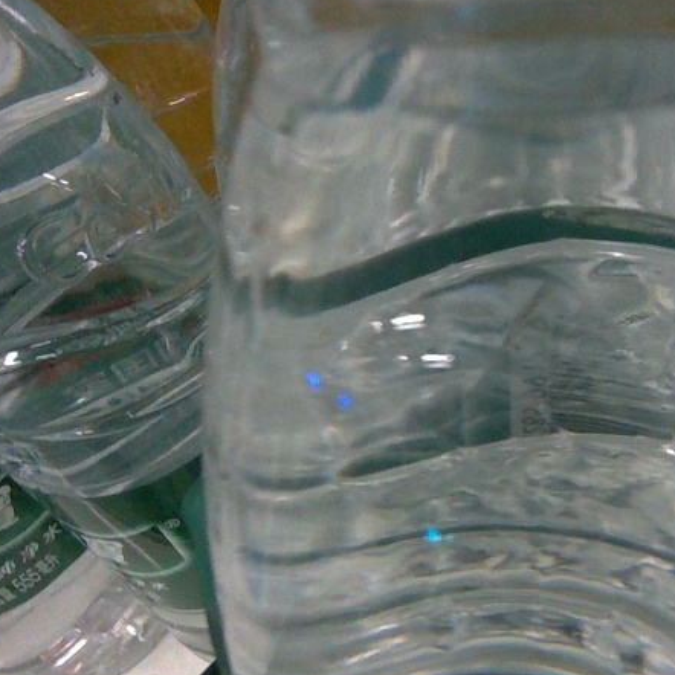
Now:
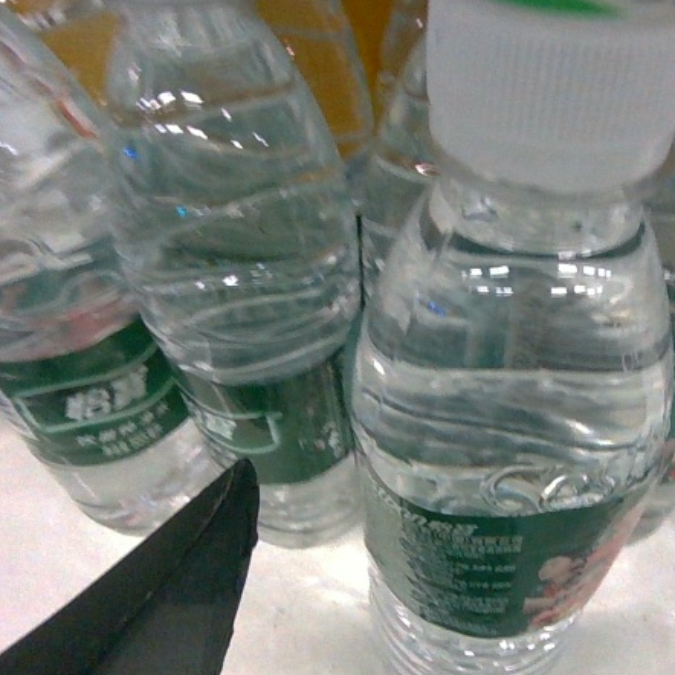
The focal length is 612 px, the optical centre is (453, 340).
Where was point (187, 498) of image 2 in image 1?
[131, 628]
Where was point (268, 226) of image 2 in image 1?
[72, 270]
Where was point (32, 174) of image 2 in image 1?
out of view
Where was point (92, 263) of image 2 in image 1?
out of view
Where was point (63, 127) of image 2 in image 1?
out of view
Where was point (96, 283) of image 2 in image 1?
out of view
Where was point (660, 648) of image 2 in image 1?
out of view
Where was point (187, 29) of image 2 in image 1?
out of view
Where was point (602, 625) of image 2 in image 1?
out of view
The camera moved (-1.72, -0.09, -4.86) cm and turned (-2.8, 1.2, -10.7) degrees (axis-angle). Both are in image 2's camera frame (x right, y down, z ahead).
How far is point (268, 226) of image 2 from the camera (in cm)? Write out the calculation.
Same point in image 1: (72, 270)
Lens distortion: small
Corrected for the turn = (72, 270) rotated by (2.8, -1.2, 10.7) degrees = (73, 166)
Parallax in x = 73 - 268 = -195 px
Pixels from centre = 73 - 453 = -380 px
Depth = (focal length * move right - pixels from centre * move ahead) / parallax = (612 * (-1.72) - (-380) * (-4.86)) / (-195) = (-1052.64 - 1846.8) / (-195) = -2899.44 / (-195) = 14.9 cm
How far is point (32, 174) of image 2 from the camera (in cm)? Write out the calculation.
Same point in image 1: out of view, so can't triangulate
Estimated depth ~ 14.7 cm
